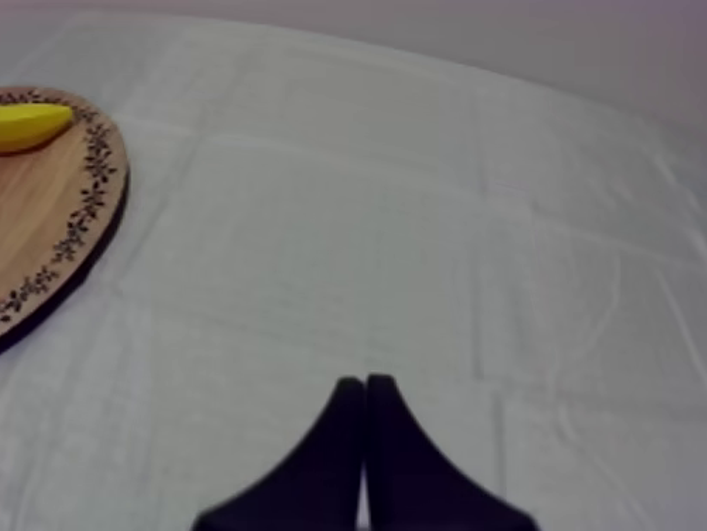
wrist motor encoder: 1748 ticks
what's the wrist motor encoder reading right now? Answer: 1748 ticks
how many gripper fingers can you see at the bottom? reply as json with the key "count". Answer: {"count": 2}
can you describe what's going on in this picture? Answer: a dark gripper points out over a table covered with a pale, creased cloth. at the left edge, partly out of view, is a round wooden board with a decorated rim and a yellow item on it. the rest of the table looks empty.
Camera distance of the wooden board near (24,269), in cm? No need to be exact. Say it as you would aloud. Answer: twenty-nine centimetres
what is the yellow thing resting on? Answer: it's resting on a round wooden board with a dark leafy pattern around its edge.
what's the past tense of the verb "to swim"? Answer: swam
